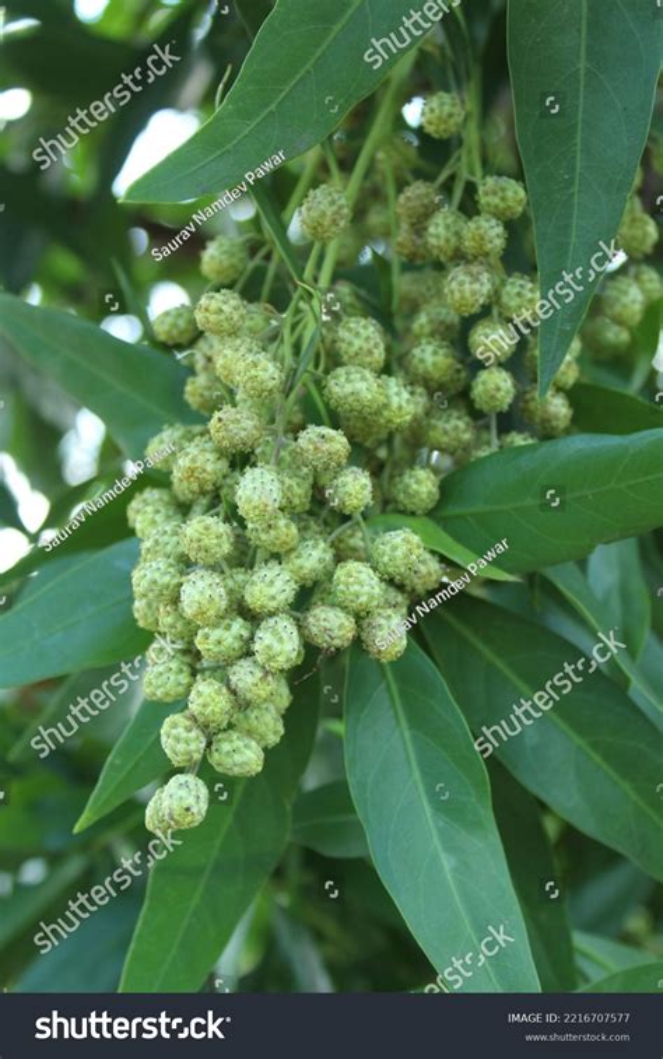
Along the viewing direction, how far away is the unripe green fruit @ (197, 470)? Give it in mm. Roughly 300 mm.
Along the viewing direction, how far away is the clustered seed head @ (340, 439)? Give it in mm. Roughly 296 mm.
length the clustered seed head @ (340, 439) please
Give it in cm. Around 11.4 cm long.
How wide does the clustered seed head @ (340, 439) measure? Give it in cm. That'd be about 5.0 cm.
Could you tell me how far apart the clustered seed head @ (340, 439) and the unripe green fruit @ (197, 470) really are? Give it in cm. My estimate is 2.2 cm.
